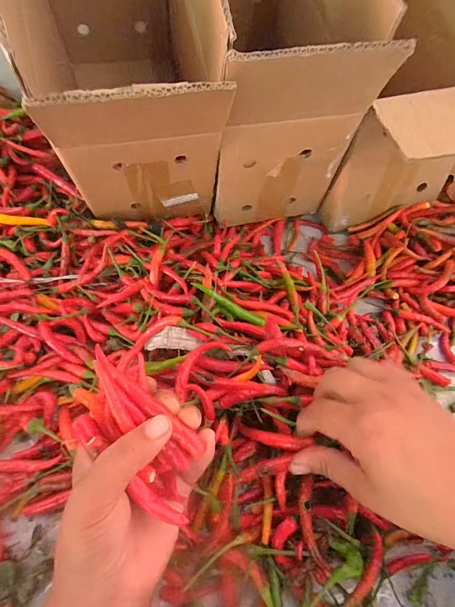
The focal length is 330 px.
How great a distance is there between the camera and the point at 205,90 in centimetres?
21.7

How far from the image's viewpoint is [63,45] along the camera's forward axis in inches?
17.61

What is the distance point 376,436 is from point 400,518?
0.05 metres

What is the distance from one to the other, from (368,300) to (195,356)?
0.23 m

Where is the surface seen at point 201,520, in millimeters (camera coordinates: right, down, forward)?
(-20, 172, 263)

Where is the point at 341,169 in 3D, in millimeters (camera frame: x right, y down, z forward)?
(136, -159, 393)

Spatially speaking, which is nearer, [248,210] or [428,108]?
[428,108]

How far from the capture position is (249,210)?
434mm

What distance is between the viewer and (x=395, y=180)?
41.6cm

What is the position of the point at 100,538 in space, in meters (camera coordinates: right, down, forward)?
(-0.065, 0.120, 0.169)

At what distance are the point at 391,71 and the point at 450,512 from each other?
30.7 cm

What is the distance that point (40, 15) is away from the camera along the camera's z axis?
16.37 inches

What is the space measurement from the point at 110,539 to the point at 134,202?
334 millimetres

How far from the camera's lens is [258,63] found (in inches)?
8.98

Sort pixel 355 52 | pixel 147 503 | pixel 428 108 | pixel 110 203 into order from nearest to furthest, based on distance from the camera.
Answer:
pixel 147 503 < pixel 355 52 < pixel 428 108 < pixel 110 203

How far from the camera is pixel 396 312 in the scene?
0.38 m

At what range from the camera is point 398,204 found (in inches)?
17.61

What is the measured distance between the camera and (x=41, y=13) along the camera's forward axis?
41.4 centimetres

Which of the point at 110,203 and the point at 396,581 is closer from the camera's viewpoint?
the point at 396,581

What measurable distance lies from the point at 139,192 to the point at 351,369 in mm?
290

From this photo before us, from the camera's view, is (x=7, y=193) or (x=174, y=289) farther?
(x=7, y=193)

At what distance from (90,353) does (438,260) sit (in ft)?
1.34

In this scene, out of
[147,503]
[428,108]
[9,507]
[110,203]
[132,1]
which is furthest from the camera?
[132,1]
